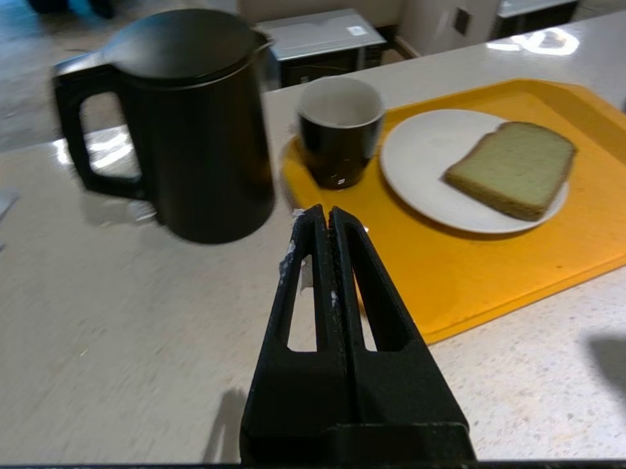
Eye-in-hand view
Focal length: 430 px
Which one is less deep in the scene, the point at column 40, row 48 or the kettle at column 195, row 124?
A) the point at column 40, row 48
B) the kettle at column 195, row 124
B)
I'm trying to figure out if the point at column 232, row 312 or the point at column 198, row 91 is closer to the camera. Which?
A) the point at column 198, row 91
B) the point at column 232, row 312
A)
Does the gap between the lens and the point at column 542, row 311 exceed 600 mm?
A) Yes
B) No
B)
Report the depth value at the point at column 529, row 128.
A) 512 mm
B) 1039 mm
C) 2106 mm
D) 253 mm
A)
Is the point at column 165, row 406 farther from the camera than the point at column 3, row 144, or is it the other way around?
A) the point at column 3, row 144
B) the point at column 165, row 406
A)
